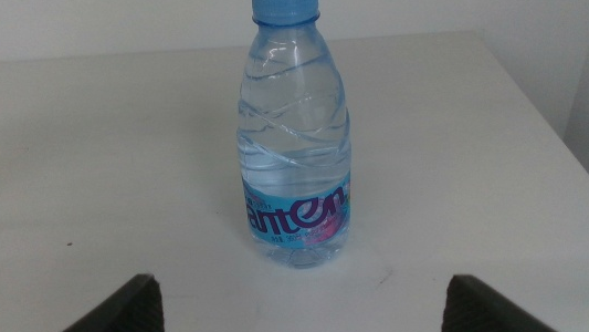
**Question:** What about the bottle near x=293, y=114, within 8 inches of the jaw tips? (Y/N)
**Answer:** Y

